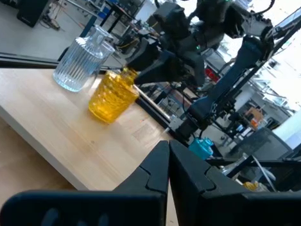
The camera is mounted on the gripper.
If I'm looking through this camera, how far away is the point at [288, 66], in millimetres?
3636 mm
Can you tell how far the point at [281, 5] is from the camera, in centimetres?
307.4 cm
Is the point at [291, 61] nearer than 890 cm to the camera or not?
yes
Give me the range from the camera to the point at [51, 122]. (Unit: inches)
11.6 in
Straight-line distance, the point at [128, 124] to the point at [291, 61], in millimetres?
4048 mm
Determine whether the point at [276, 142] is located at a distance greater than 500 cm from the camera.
no
